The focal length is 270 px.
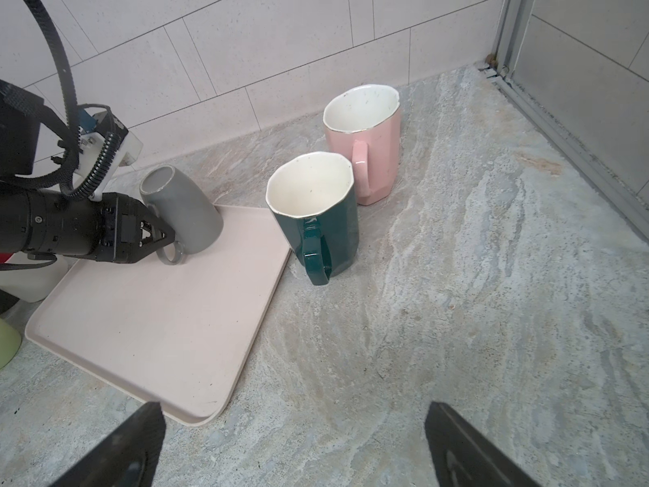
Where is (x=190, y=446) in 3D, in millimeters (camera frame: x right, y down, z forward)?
(-131, 184, 240)

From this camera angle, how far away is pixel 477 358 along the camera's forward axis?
0.250 meters

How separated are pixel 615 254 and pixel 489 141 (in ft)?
0.622

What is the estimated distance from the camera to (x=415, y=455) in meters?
0.214

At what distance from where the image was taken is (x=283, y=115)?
0.595 metres

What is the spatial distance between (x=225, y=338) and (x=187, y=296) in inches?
3.66

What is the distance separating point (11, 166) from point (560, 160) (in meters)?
0.539

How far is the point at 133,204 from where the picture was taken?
27.8 cm

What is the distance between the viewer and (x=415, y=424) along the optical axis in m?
0.227

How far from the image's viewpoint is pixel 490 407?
0.227 meters

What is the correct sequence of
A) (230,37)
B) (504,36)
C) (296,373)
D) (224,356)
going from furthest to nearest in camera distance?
(504,36)
(230,37)
(224,356)
(296,373)

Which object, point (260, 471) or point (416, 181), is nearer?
point (260, 471)

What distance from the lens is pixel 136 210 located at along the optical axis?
28.2 cm

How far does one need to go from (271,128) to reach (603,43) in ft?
1.566

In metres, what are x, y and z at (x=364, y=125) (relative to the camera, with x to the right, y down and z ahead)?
(0.047, -0.137, 0.361)

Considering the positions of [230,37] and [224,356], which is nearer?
[224,356]

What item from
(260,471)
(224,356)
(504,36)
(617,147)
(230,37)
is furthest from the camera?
(504,36)

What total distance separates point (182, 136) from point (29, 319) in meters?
0.431

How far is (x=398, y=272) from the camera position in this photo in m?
0.314

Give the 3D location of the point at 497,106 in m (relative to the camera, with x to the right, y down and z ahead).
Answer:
(0.251, -0.187, 0.451)

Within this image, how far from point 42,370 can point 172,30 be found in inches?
21.35

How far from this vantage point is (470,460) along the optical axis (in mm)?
71

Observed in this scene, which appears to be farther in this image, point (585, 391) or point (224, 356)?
point (224, 356)
